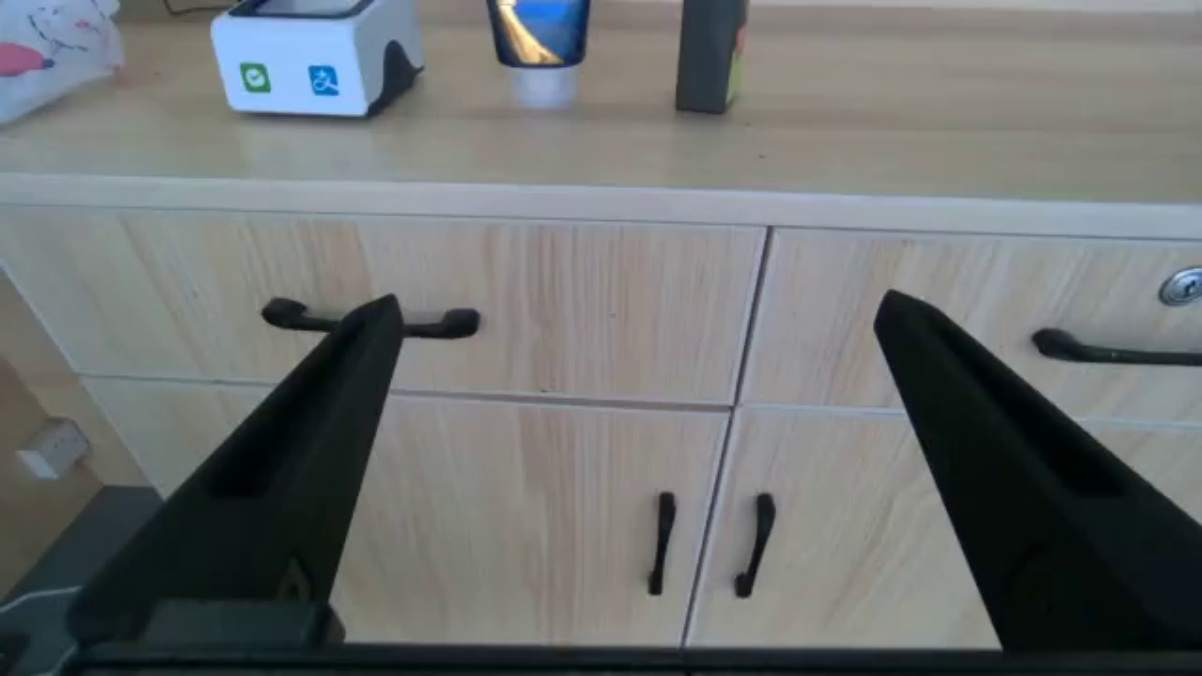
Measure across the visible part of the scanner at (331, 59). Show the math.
True size ≈ 12.8 cm
Opposite edges: (216, 59), (423, 59)
Apparent size = 423 − 216 = 207 px
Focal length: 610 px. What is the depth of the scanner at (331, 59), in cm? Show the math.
Depth = focal length × true size ÷ apparent size = 610 × 12.8 ÷ 207 = 37.7 cm
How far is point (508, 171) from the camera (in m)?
0.309
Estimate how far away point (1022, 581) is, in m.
0.079
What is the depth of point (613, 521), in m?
0.481
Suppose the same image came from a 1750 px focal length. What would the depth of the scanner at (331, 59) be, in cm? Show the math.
Depth = focal length × true size ÷ apparent size = 1750 × 12.8 ÷ 207 = 108.2 cm
